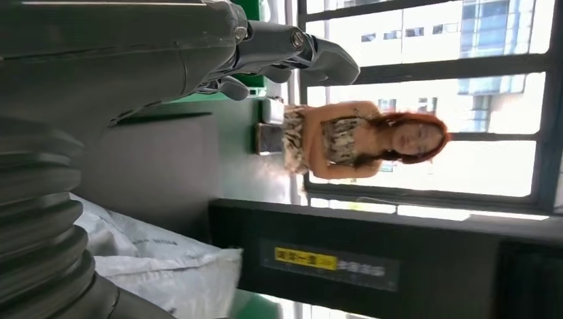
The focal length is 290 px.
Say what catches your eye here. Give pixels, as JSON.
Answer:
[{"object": "person", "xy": [359, 139]}, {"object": "package", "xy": [166, 266]}, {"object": "column", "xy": [372, 266]}]

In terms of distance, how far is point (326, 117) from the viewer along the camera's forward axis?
49.90 inches

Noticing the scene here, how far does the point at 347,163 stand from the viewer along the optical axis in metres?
1.297
